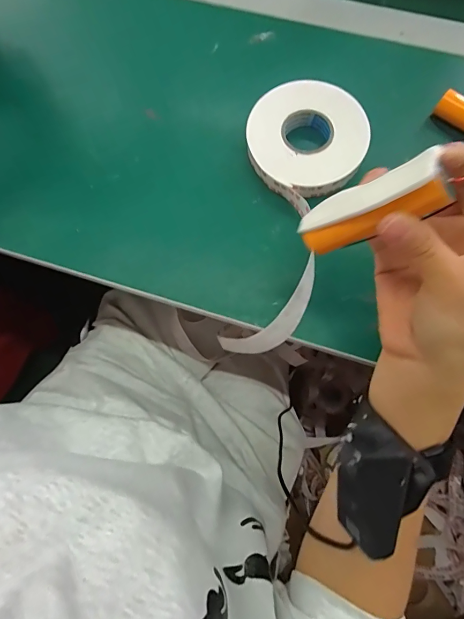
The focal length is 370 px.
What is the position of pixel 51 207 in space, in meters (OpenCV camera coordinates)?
(-0.221, -0.129, 0.459)

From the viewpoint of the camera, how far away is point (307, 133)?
1.033 ft

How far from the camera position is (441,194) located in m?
0.152

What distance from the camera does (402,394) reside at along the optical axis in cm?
22.2

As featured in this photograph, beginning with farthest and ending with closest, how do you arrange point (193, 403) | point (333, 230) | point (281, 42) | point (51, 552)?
1. point (193, 403)
2. point (281, 42)
3. point (51, 552)
4. point (333, 230)

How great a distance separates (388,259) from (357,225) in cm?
4.9

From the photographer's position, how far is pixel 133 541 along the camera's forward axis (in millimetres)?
219

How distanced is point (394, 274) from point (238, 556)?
0.776 ft

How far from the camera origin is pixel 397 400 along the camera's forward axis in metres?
0.225

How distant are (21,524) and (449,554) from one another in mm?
759

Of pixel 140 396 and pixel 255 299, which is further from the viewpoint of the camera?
pixel 140 396

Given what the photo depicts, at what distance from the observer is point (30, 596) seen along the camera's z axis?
0.601ft

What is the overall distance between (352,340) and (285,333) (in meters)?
0.052

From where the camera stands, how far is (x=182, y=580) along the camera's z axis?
21.1 centimetres

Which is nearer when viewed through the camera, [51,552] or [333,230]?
[333,230]

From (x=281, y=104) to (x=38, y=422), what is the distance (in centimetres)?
36.3

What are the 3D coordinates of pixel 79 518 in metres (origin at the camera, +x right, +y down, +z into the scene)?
(-0.083, 0.113, 0.223)

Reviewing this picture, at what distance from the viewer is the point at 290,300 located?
0.889ft

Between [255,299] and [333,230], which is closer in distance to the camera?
[333,230]

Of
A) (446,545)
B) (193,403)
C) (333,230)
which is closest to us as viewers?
(333,230)

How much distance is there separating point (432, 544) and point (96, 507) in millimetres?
663

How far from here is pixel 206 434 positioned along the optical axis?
415mm

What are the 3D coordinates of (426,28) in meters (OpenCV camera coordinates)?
(0.198, -0.285, 0.338)
